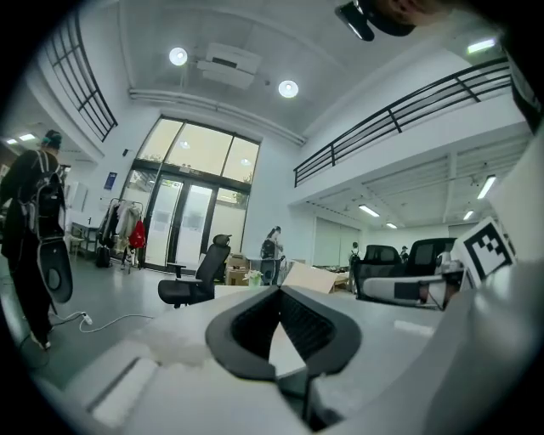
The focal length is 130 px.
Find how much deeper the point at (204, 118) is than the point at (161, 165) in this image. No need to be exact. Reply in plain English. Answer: The additional distance from the camera to the point at (204, 118), beyond the point at (161, 165), is 38cm.
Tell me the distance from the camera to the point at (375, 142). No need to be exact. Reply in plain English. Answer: In this image, the depth of the point at (375, 142) is roughly 176cm.
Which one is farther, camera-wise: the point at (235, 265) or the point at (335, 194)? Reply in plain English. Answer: For the point at (235, 265) versus the point at (335, 194), the deeper object is the point at (335, 194).
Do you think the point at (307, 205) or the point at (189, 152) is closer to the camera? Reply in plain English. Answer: Depth-wise, of the point at (307, 205) and the point at (189, 152), the nearer is the point at (189, 152).
